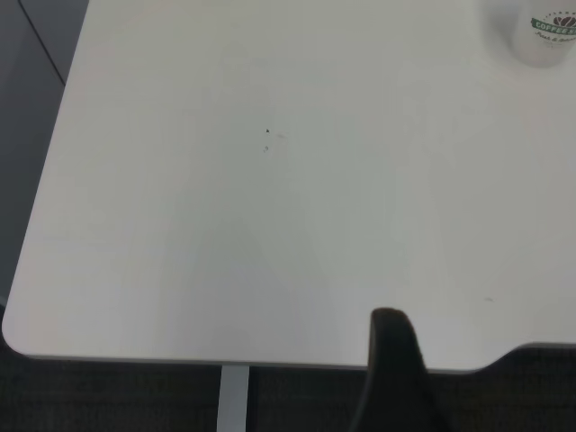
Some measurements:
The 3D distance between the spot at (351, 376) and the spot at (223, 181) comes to 0.88 m.
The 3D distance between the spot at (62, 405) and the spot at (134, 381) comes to 0.17 m.
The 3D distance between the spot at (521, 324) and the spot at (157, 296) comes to 0.32 m.
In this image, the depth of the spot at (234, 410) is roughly 1.25 m.
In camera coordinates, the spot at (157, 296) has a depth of 0.49 m.
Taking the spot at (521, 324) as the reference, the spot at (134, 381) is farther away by 0.83 m.
